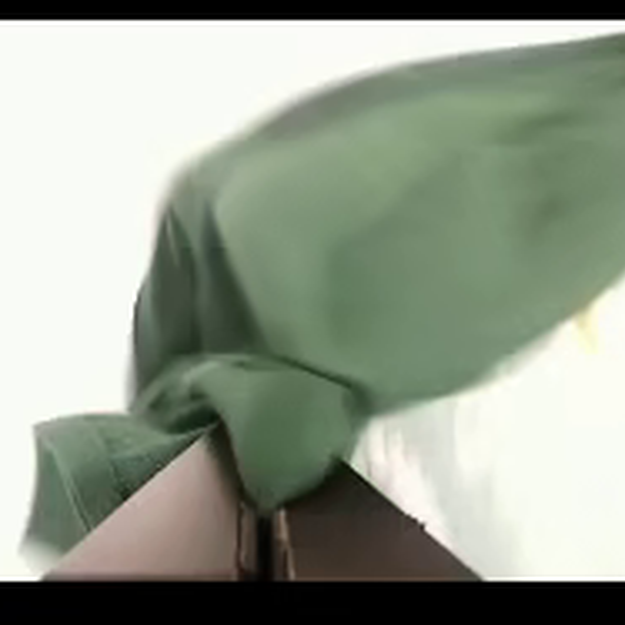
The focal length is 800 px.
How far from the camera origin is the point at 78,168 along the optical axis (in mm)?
529

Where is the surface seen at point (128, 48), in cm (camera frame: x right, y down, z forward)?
(-13.5, -19.4, 58.4)

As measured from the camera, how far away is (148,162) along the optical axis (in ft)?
1.823

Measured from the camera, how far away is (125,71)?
57.5 centimetres

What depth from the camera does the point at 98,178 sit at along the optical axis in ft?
1.750

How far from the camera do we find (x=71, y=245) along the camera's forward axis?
0.508m

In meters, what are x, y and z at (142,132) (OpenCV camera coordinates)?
(-0.120, -0.128, 0.563)

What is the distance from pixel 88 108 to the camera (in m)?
0.548

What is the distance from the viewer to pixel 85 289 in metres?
0.501

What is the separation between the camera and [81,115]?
1.783 feet

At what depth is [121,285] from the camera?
1.677 feet
